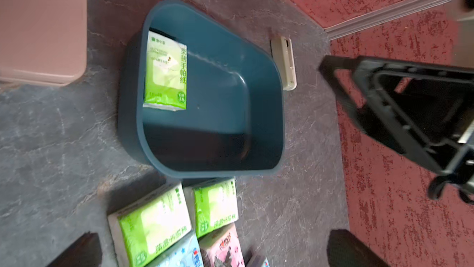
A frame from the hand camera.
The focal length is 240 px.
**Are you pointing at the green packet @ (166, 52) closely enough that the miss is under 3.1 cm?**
no

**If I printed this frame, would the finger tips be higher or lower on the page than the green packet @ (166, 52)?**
lower

